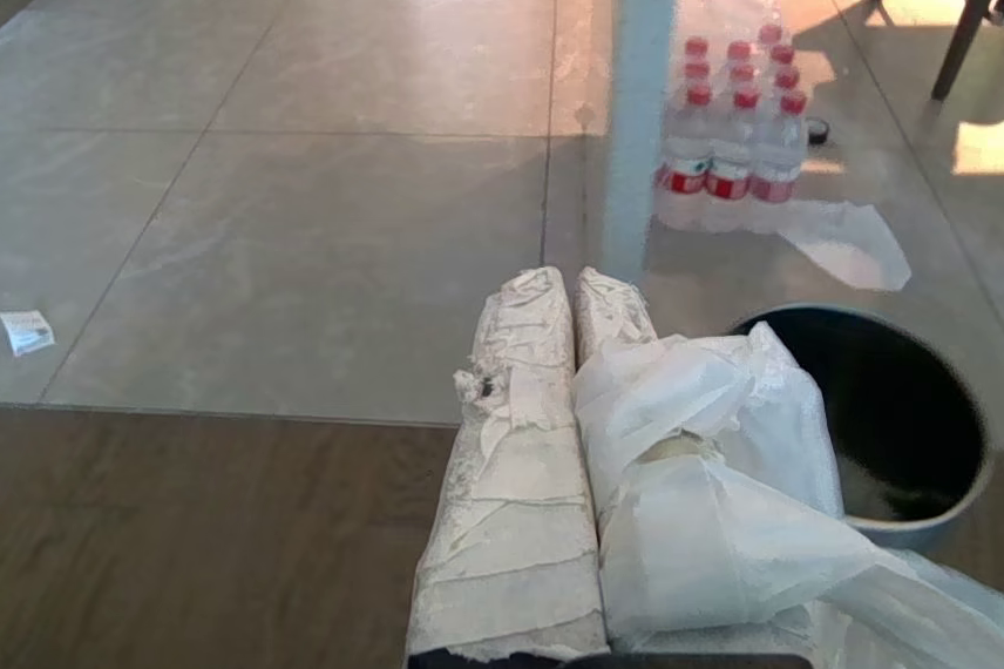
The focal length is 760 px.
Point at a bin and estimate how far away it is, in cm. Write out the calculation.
Location: (875, 417)
Endpoints: (813, 305), (953, 520)
Size in the image = √((953 − 813)² + (520 − 305)²) = 257 px
True size ≈ 19.5 cm
Distance from the camera = focal length × true size ÷ size in the image = 760 × 19.5 ÷ 257 = 57.7 cm
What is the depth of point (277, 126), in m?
1.393
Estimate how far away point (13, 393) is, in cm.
97.2
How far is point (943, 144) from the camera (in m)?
1.331
